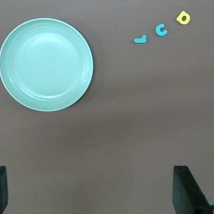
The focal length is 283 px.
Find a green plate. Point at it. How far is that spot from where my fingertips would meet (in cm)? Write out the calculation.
Where the fingertips would meet: at (90, 172), depth: about 16.4 cm
Green plate: at (46, 64), depth: about 60.8 cm
Ahead = object depth - fingertip depth = 60.8 - 16.4 = 44.4 cm
Right of the fingertips: about -12.4 cm
Down from the fingertips: about -6.5 cm
Distance = sqrt(ahead^2 + right^2 + down^2) = sqrt(44.4^2 + (-12.4)^2 + (-6.5)^2) = 46.6 cm
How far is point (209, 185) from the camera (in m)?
0.662
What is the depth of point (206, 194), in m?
0.665
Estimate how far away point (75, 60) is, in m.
0.607
